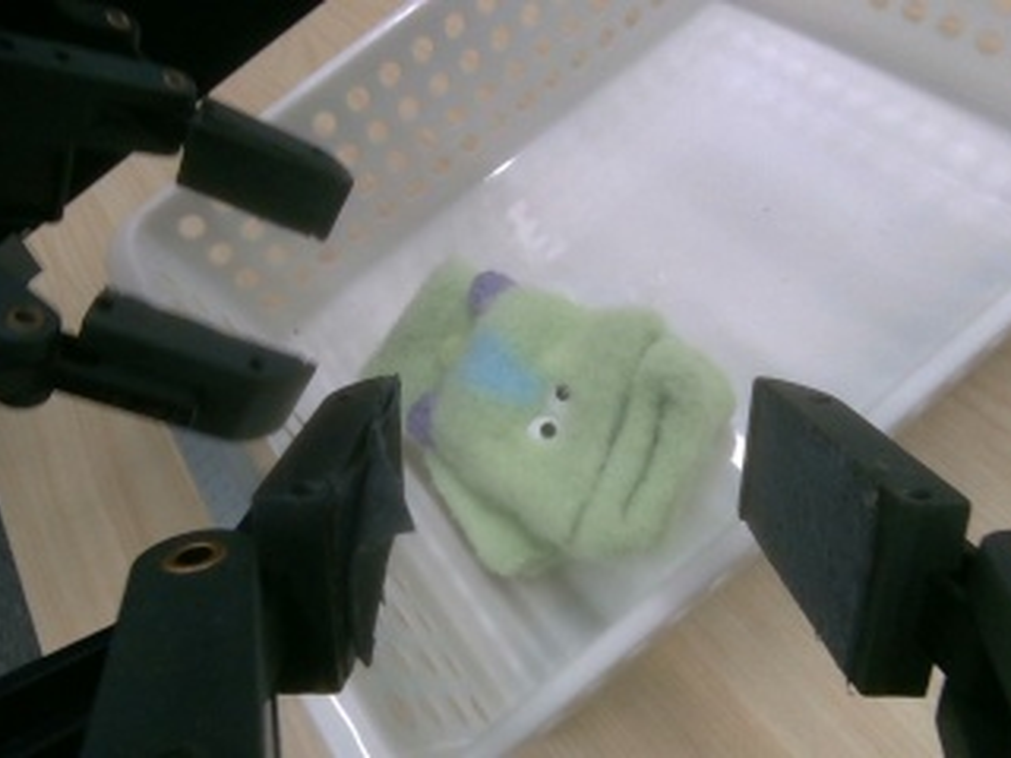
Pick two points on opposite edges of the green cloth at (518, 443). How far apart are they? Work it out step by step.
Physical size ≈ 7.7 cm
Opposite edges: (462, 527), (610, 310)
Apparent size = sqrt((610 - 462)^2 + (527 - 310)^2) = 263 px
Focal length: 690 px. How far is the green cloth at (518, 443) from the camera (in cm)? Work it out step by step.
Distance from the camera = focal length * physical size / apparent size = 690 * 7.7 / 263 = 20.2 cm
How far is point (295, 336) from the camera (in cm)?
29.0
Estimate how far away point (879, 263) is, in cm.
22.8
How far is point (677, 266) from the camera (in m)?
0.252
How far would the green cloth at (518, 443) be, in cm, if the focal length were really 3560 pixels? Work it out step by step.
Distance from the camera = focal length * physical size / apparent size = 3560 * 7.7 / 263 = 104.2 cm
